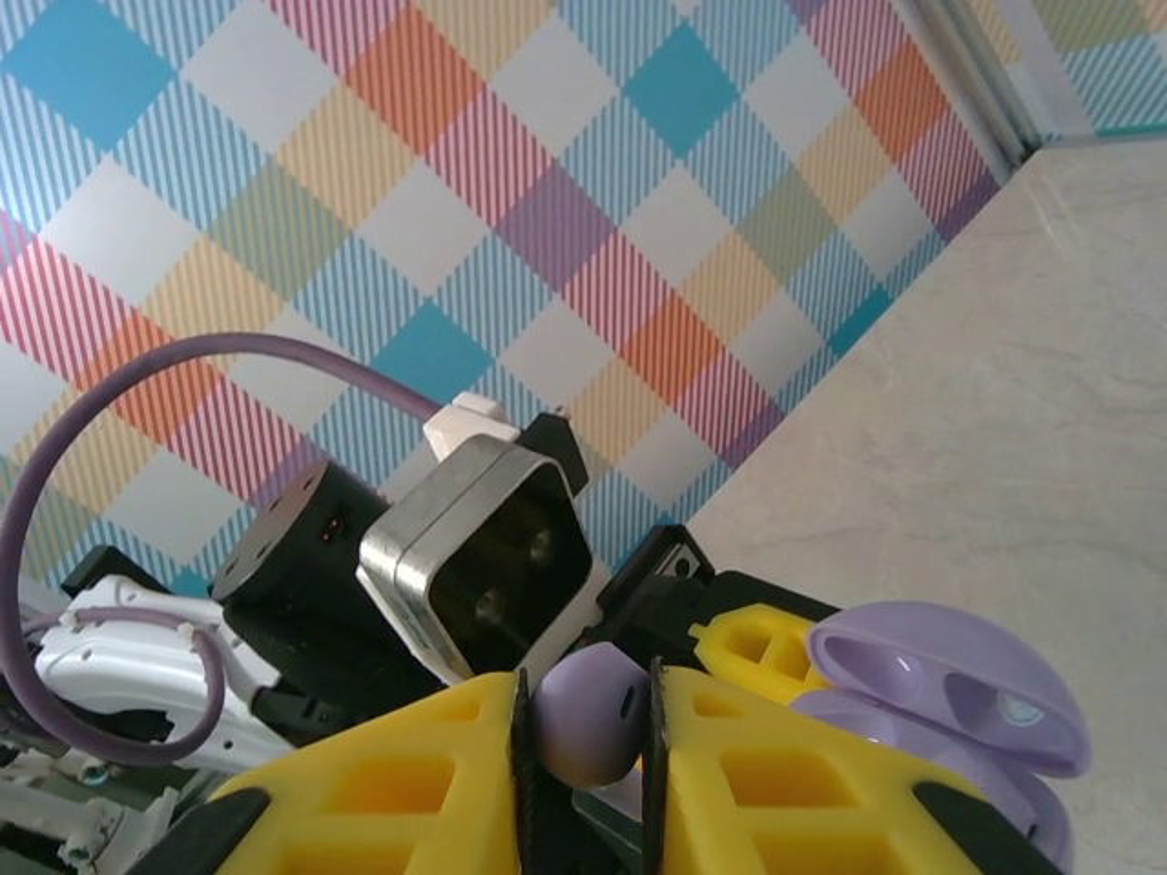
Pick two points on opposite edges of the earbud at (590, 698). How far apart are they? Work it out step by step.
True size ≈ 1.6 cm
Edges: (590, 646), (590, 786)
Apparent size = 786 − 646 = 140 px
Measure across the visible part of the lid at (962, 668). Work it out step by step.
True size ≈ 2.0 cm
Edges: (939, 722), (983, 620)
Apparent size = √((983 − 939)² + (722 − 620)²) = 111 px
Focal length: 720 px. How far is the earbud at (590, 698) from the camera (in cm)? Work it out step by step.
Depth = focal length × true size ÷ apparent size = 720 × 1.6 ÷ 140 = 8.2 cm
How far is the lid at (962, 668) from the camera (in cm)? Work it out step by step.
Depth = focal length × true size ÷ apparent size = 720 × 2.0 ÷ 111 = 13.0 cm
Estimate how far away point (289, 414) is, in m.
0.663
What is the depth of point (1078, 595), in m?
0.419
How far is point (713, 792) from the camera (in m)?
0.061
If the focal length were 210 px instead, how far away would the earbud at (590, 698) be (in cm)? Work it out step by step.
Depth = focal length × true size ÷ apparent size = 210 × 1.6 ÷ 140 = 2.4 cm
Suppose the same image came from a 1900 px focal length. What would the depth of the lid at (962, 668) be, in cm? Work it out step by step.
Depth = focal length × true size ÷ apparent size = 1900 × 2.0 ÷ 111 = 34.2 cm
